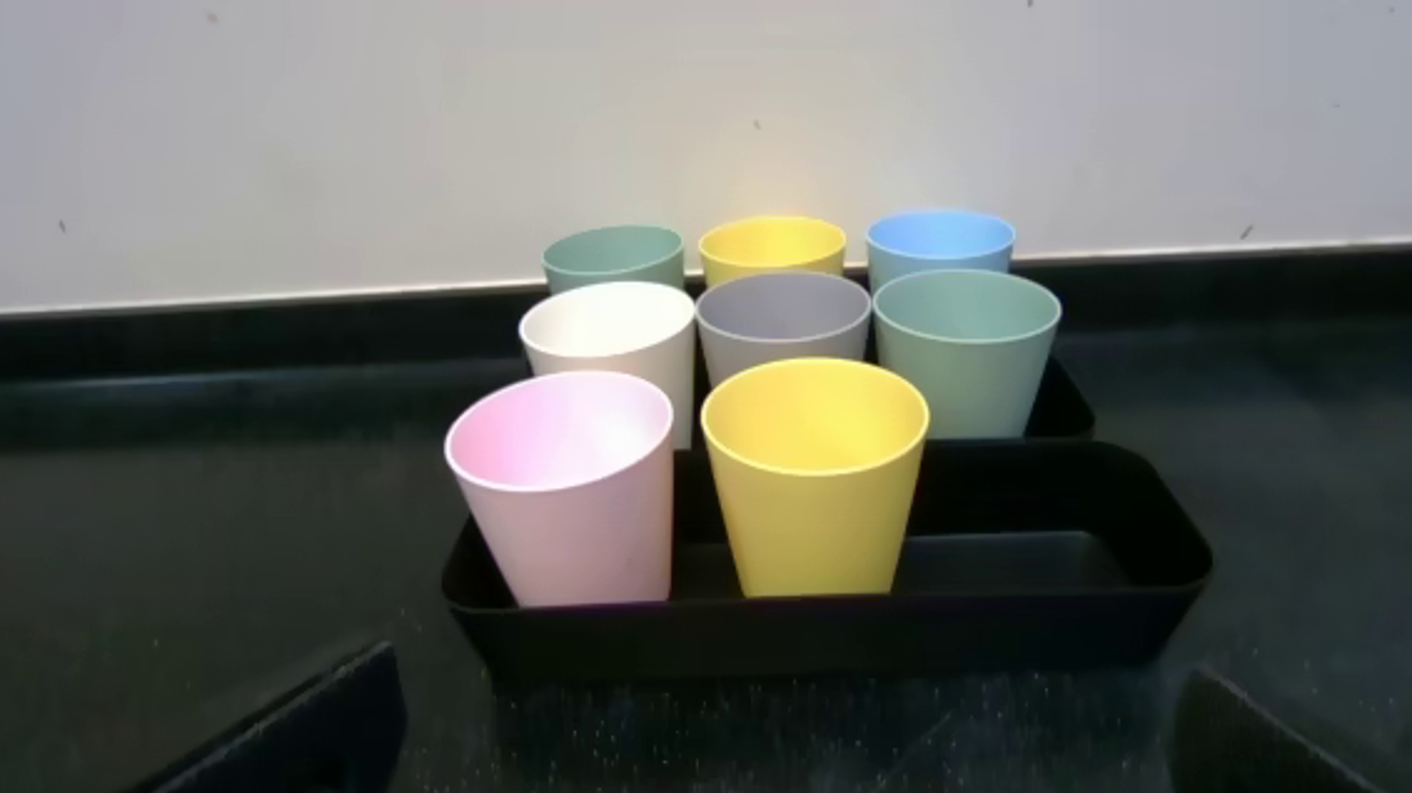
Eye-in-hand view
Which direction, right or left, should a viewer glance to move from the yellow cup at x=814, y=422 over to the pink cup at x=557, y=445 in this picture?
Answer: left
To nest the yellow cup at x=814, y=422 onto the pink cup at x=557, y=445, which horizontal direction must the yellow cup at x=814, y=422 move as the camera sees it: left or right?
Answer: left
If this photo were cropped to just its right half, would most of the black tray at x=1056, y=552 survive the crop?
Answer: yes
